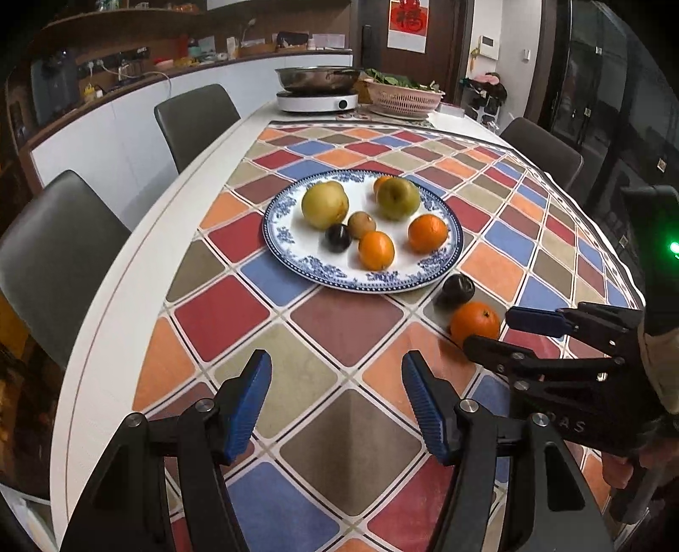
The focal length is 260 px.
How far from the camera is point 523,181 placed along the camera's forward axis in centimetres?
42.6

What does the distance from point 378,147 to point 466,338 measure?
0.422 m

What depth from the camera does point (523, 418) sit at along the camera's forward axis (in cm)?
8.4

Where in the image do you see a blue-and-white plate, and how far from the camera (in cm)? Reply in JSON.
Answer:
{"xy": [280, 212], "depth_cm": 27.7}

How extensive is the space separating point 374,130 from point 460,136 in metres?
0.267

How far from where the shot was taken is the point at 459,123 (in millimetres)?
705

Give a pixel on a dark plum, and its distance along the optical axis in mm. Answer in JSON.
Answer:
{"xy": [458, 289], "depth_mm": 197}

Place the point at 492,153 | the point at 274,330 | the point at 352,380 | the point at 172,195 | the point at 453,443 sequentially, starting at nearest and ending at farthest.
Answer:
the point at 453,443, the point at 352,380, the point at 274,330, the point at 172,195, the point at 492,153

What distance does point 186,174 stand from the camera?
0.386 metres

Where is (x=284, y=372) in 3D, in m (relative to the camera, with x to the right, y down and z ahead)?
(-0.037, 0.059, 0.176)

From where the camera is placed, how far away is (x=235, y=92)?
52.27 inches

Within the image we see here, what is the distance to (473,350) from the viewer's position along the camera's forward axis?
0.491 ft

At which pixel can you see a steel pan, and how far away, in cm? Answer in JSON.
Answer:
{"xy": [316, 91], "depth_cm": 57.3}

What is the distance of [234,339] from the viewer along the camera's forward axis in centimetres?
19.0

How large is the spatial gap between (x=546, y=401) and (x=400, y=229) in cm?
23.0

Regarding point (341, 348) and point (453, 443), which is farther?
point (341, 348)

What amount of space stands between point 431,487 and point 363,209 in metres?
0.280

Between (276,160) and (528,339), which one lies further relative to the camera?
(276,160)

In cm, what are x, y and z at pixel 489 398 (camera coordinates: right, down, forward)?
(11.5, 8.3, 16.0)

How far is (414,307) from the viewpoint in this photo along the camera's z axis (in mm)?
213
